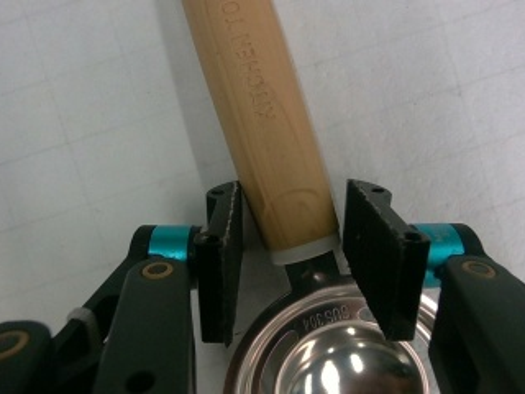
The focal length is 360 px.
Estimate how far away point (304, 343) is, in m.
0.091
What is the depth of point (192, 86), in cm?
10.9
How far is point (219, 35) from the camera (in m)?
0.081
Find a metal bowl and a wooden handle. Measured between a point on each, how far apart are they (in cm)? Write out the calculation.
Metal bowl: pixel (314, 348), depth ≈ 9.1 cm
Wooden handle: pixel (235, 25), depth ≈ 8.1 cm
Gap across the image ≈ 8.0 cm
Depth gap = 9.1 − 8.1 = 1.0 cm
Total distance = √(gap across the image² + depth gap²) = √(8.0² + 1.0²) = 8.1 cm
